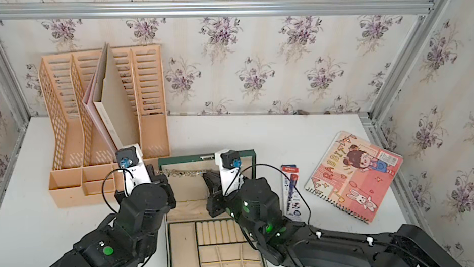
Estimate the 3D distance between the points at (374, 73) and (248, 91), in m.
0.396
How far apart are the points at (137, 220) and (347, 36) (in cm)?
86.8
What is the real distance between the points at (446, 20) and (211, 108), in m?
0.689
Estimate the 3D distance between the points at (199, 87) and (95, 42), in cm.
34.8
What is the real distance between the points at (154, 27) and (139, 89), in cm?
19.0
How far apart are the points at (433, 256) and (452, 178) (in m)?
0.580
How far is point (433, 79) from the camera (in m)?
1.022
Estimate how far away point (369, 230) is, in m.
0.973
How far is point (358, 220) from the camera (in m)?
0.984
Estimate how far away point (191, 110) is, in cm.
126.7
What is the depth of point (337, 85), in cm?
120.6
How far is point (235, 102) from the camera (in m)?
1.240
